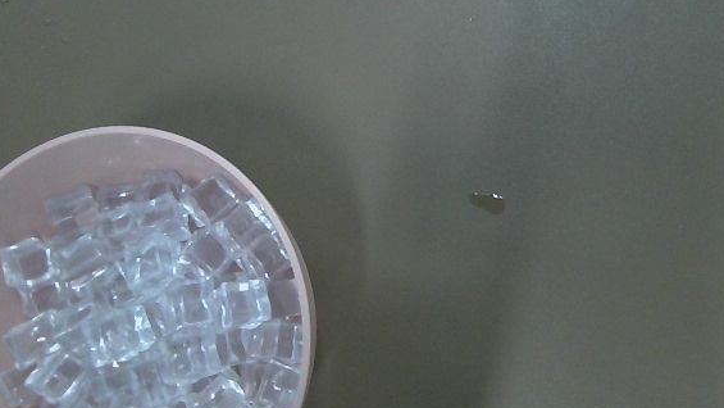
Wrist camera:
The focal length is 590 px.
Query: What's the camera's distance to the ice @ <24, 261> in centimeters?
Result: 32cm.
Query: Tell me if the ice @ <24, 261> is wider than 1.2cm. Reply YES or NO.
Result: YES.
